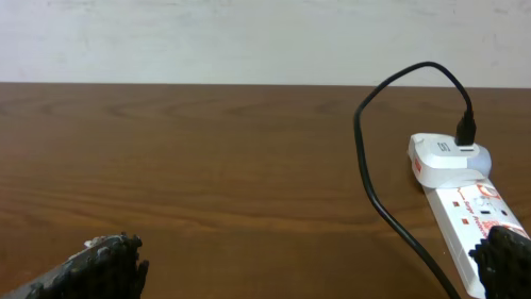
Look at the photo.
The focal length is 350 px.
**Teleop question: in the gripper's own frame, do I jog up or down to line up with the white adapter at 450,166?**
down

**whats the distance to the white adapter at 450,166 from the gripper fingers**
27.3 cm

